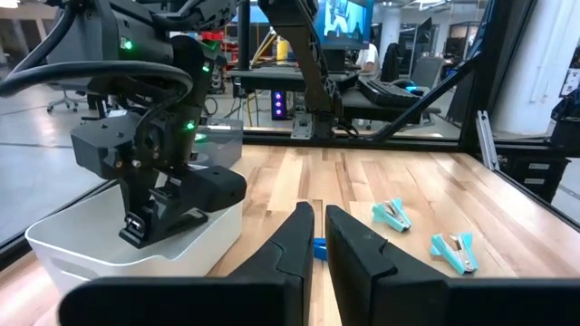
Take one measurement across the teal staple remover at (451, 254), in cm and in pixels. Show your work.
Real span ≈ 4.6 cm
Edge pixels: (433, 255), (471, 253)
Span in the image = √((471 − 433)² + (255 − 253)²) = 38 px
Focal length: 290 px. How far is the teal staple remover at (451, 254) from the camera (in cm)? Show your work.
Depth = focal length × real span / span in the image = 290 × 4.6 / 38 = 35.1 cm
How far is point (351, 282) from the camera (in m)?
0.075
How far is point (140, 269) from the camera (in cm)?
23.4
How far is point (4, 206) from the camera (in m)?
1.850
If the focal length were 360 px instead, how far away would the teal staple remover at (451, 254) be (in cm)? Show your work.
Depth = focal length × real span / span in the image = 360 × 4.6 / 38 = 43.6 cm
